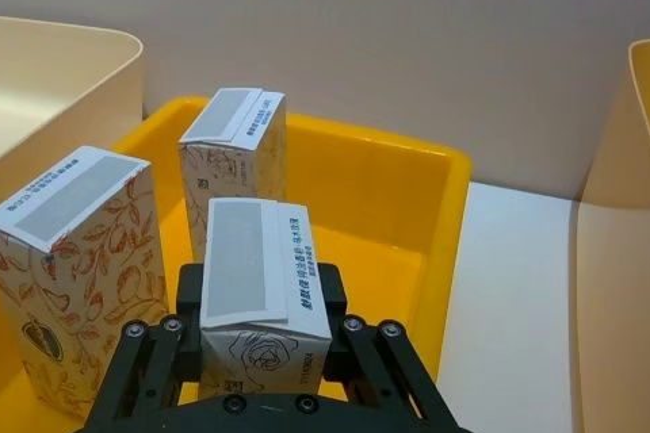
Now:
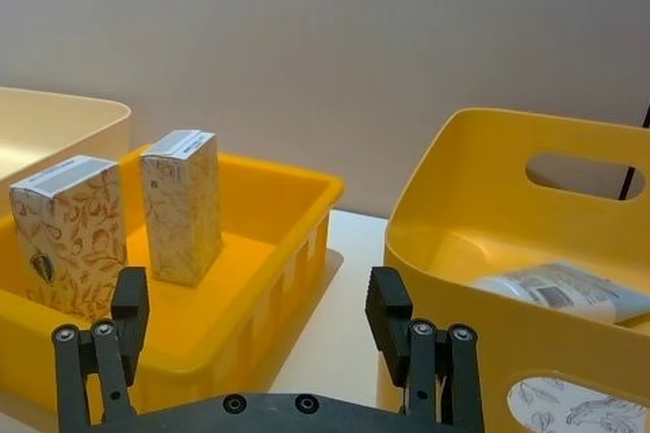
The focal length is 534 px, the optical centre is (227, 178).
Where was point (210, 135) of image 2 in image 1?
[278, 98]
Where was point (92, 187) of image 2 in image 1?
[113, 211]
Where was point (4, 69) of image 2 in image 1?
out of view
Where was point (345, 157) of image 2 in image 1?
[439, 104]
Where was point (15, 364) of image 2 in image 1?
out of view
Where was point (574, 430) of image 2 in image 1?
out of view
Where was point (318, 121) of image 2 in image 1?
[405, 55]
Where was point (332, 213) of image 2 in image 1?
hidden
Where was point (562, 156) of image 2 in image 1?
out of view
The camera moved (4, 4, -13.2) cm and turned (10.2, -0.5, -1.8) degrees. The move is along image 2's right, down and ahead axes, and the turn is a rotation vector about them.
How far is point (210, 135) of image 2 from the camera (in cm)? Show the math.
Same point in image 1: (278, 98)
Lens distortion: small
Without the rotation = (278, 98) rotated by (-10.2, 0.5, 1.8) degrees = (283, 195)
Parallax in x = 283 - 210 = 73 px
Pixels from centre = 283 - 227 = 56 px
Depth = (focal length * move right - pixels from centre * move ahead) / parallax = (534 * 4 - 56 * (-13.2)) / 73 = (2136 - (-739.2)) / 73 = 2875.2 / 73 = 39.4 cm
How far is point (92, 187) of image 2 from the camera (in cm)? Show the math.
Same point in image 1: (113, 211)
Lens distortion: small
Without the rotation = (113, 211) rotated by (-10.2, 0.5, 1.8) degrees = (112, 305)
Parallax in y = 305 - 187 = 118 px
Pixels from centre = 305 - 178 = 127 px
Depth = (focal length * move down - pixels from centre * move ahead) / parallax = (534 * 4 - 127 * (-13.2)) / 118 = (2136 - (-1676.4)) / 118 = 3812.4 / 118 = 32.3 cm
